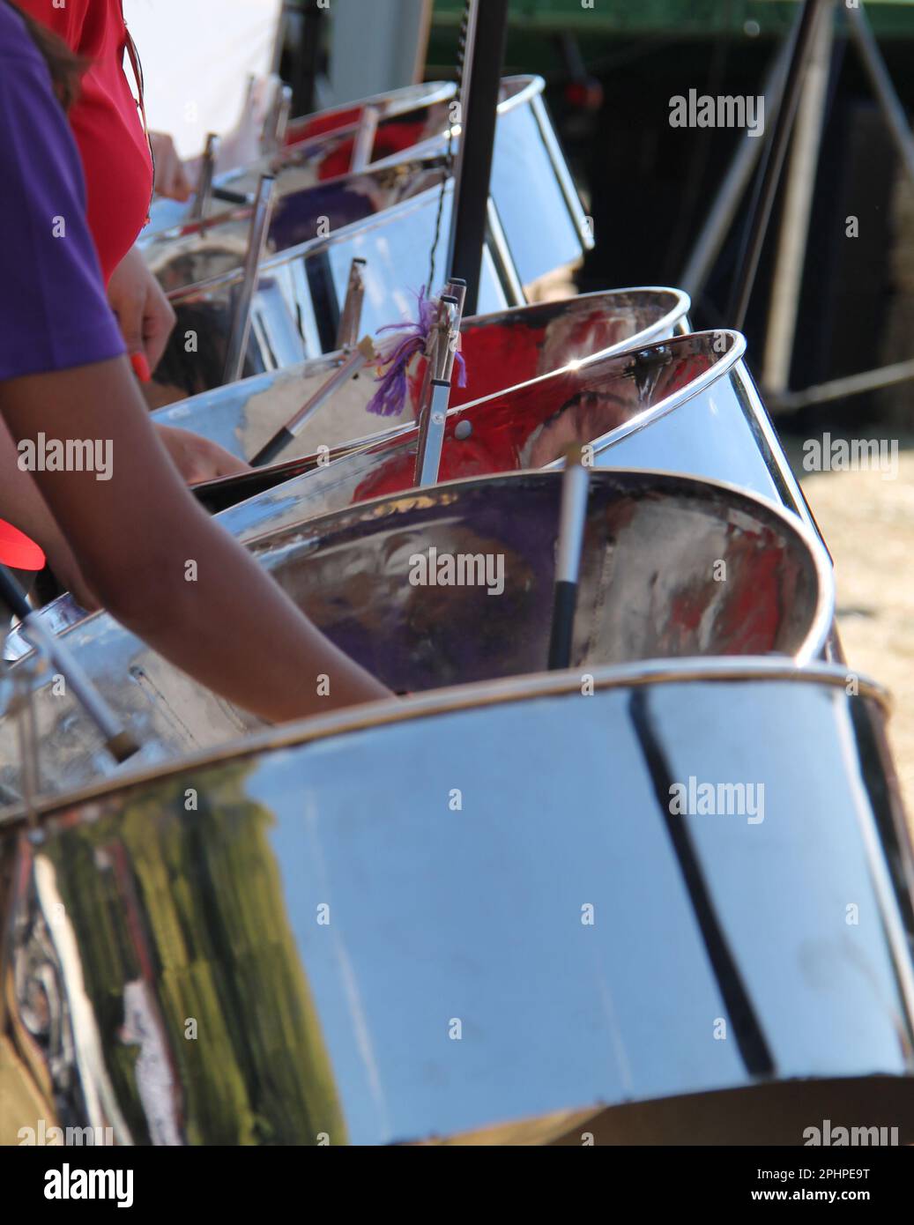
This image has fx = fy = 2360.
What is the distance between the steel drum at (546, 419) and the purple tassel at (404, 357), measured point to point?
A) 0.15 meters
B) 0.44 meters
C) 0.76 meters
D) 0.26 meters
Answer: A
